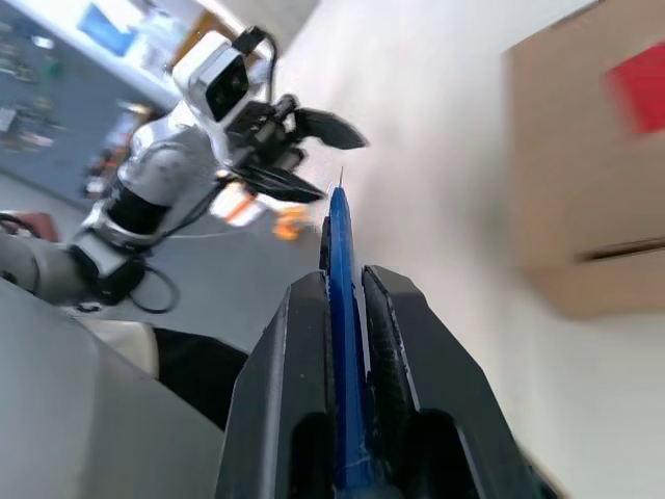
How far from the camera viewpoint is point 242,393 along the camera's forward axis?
2.42 inches

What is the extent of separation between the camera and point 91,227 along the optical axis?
38.2cm

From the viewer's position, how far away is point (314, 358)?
0.206ft

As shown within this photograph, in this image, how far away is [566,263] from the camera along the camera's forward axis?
6.41 inches

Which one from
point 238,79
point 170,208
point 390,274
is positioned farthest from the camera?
point 170,208

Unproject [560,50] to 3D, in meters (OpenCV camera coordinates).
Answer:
(0.119, -0.098, 0.209)

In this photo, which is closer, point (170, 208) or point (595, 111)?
point (595, 111)

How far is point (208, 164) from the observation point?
0.361m

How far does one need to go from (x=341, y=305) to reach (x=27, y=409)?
167 millimetres

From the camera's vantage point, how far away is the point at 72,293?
1.206ft

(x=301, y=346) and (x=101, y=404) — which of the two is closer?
(x=301, y=346)

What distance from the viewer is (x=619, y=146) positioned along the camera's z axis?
164 millimetres

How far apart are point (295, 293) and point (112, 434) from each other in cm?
17.3

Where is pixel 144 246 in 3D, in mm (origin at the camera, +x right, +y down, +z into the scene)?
(-177, 3, 399)

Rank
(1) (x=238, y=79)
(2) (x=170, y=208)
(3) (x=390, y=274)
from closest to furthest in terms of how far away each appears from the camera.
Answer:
(3) (x=390, y=274), (1) (x=238, y=79), (2) (x=170, y=208)

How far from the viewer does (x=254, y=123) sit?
1.001 feet

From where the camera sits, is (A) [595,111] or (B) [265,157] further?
(B) [265,157]

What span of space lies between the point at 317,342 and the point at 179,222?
35.8 cm

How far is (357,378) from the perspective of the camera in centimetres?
7.1

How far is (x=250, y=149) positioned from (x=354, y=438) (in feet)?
0.900

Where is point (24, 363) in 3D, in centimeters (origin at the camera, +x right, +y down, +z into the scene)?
(-13.8, 5.5, 18.6)

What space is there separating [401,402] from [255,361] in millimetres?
24

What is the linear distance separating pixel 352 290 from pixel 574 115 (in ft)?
0.524
